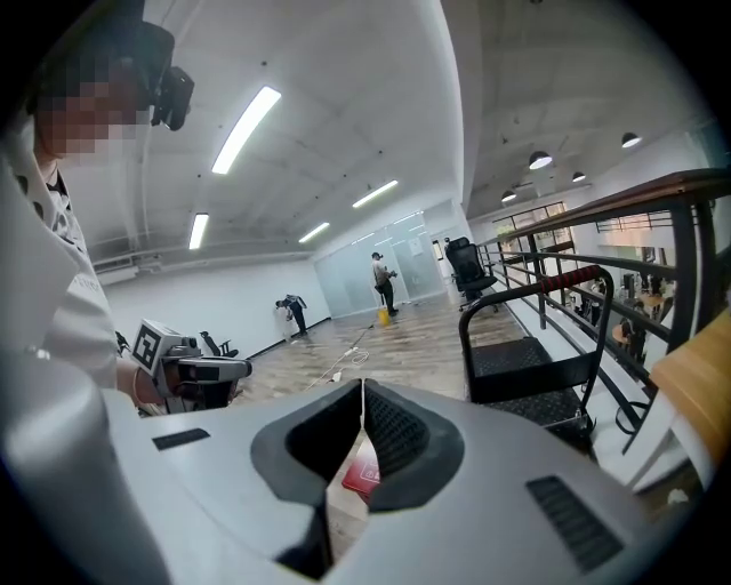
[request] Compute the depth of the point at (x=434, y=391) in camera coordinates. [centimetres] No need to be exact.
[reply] The point at (x=434, y=391) sits about 121 centimetres away.
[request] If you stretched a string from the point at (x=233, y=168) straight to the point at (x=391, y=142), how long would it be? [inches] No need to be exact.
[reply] Looks like 130 inches.
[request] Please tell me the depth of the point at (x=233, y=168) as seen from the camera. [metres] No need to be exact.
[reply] 2.30 metres, roughly.
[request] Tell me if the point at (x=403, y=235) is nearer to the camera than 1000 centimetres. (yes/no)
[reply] Yes.
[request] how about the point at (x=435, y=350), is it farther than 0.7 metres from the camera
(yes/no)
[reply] Yes.
